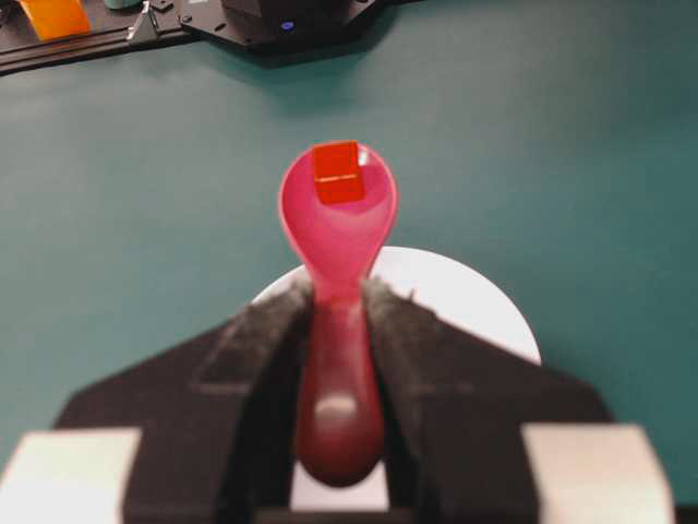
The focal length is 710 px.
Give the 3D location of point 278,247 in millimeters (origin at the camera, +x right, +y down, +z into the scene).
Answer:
(-45, -17, 483)

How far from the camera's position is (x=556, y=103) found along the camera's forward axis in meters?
0.551

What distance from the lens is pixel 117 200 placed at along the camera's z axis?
1.755ft

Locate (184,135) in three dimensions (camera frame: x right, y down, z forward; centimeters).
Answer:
(-13.0, -11.1, 57.8)

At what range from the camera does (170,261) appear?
0.487m

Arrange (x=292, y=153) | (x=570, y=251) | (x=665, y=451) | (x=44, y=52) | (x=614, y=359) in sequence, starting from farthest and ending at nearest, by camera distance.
(x=44, y=52), (x=292, y=153), (x=570, y=251), (x=614, y=359), (x=665, y=451)

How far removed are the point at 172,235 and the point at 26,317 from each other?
110mm

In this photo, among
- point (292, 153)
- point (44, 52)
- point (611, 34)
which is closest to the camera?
point (292, 153)

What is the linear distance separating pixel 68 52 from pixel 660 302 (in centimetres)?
56.8

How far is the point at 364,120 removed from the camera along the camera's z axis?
564mm

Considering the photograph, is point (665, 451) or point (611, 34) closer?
point (665, 451)

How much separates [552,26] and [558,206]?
0.751 feet

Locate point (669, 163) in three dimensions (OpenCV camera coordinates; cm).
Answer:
(22.6, -7.6, 49.4)

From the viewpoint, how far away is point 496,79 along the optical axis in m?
0.581

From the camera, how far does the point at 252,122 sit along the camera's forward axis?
579mm

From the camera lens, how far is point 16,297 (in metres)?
0.481

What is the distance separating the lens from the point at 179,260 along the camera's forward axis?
0.486 metres

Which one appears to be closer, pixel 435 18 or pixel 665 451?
pixel 665 451

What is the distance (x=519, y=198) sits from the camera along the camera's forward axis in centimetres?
48.8

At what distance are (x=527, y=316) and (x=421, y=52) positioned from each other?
0.974 feet

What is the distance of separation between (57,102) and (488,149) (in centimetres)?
38.4

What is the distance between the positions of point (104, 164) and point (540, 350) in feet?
1.208
